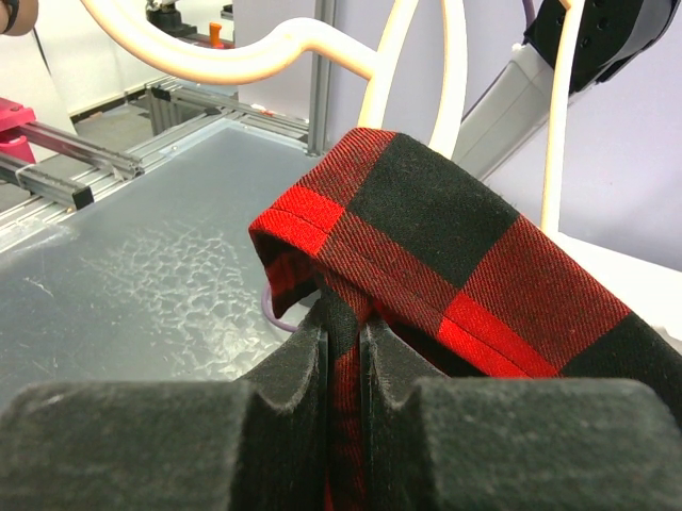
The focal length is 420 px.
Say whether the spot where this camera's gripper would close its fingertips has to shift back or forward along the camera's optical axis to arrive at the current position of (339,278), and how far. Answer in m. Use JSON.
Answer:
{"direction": "back", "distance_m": 0.039}

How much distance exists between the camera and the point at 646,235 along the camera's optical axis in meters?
0.70

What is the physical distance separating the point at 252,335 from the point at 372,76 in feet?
1.30

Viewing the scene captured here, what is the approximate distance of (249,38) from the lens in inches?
36.72

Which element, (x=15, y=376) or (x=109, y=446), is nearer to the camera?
(x=109, y=446)

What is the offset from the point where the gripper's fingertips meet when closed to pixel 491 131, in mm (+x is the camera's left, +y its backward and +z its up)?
(-130, -223, 132)

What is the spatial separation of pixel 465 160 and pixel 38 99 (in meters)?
2.52

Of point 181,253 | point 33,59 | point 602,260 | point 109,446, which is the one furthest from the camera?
point 33,59

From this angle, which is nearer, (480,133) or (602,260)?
(480,133)

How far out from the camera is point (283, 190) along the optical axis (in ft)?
2.38

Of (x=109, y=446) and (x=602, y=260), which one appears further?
(x=602, y=260)

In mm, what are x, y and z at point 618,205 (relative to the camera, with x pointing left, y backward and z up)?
(-452, -692, 92)

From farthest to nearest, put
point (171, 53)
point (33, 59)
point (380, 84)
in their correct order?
1. point (33, 59)
2. point (380, 84)
3. point (171, 53)

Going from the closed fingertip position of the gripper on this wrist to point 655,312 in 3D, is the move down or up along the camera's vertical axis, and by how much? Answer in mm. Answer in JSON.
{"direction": "down", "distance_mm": 57}

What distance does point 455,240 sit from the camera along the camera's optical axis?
0.11 m

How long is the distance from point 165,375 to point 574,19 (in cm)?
46.1

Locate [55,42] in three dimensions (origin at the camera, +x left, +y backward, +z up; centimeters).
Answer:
(154.0, -218.0, 115.6)

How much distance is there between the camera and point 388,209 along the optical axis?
11.2 cm

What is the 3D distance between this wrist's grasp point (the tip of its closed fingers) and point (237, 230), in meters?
0.51

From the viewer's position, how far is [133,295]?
50.8cm

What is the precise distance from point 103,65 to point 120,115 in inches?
11.64

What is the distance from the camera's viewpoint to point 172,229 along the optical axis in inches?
24.10

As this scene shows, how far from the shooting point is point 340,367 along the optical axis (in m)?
0.10

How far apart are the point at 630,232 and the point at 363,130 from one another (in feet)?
2.51

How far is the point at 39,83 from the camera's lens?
2.09m

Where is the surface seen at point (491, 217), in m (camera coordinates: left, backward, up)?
(-0.039, -0.115, 0.012)

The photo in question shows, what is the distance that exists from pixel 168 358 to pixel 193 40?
1.30 metres
